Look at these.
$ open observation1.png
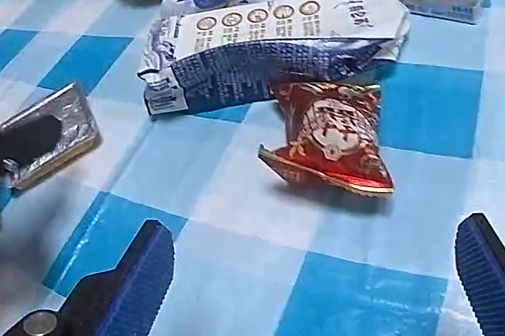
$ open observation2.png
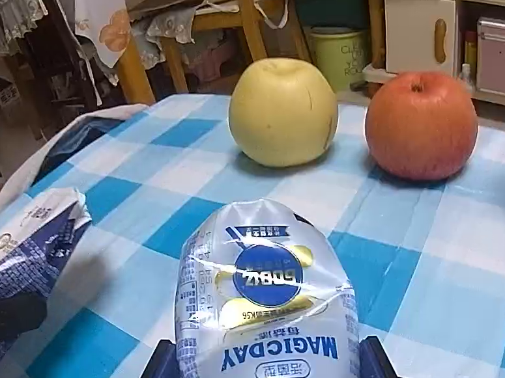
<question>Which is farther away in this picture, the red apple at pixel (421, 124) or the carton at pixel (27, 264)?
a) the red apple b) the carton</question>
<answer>a</answer>
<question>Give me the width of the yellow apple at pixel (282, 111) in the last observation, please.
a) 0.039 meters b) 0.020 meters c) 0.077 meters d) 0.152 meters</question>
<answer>c</answer>
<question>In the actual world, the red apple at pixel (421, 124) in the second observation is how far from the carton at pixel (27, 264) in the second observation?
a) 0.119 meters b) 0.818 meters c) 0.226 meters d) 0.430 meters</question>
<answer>c</answer>
